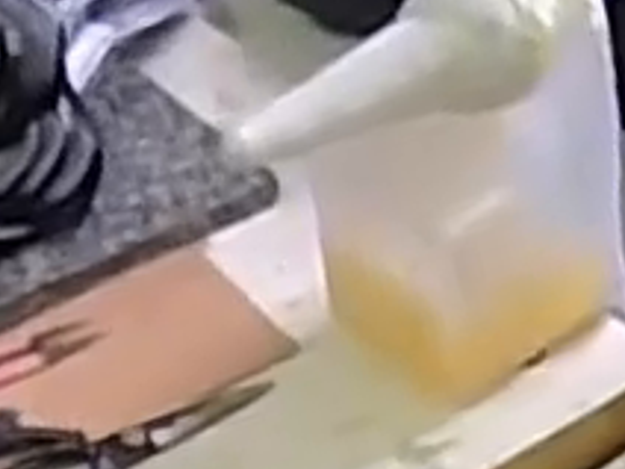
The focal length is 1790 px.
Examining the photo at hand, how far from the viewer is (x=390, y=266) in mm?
851

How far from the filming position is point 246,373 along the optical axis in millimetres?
902

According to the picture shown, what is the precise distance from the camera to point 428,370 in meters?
0.860

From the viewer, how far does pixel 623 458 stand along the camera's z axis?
2.845 feet

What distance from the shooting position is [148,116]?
41.69 inches

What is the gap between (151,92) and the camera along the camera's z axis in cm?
107.9

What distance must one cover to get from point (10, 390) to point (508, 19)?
12.17 inches

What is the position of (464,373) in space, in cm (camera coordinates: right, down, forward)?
(7.3, 6.7, 85.6)

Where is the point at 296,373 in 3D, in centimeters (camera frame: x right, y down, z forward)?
(-0.8, 6.9, 90.1)

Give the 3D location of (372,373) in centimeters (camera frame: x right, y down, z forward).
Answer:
(3.0, 6.9, 88.9)

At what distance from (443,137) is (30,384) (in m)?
0.240

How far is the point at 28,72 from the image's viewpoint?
99.1cm

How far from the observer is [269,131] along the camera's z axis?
776 millimetres

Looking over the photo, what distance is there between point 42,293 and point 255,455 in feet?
0.529

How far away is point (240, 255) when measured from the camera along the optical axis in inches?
38.25

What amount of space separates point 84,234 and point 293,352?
13.9cm
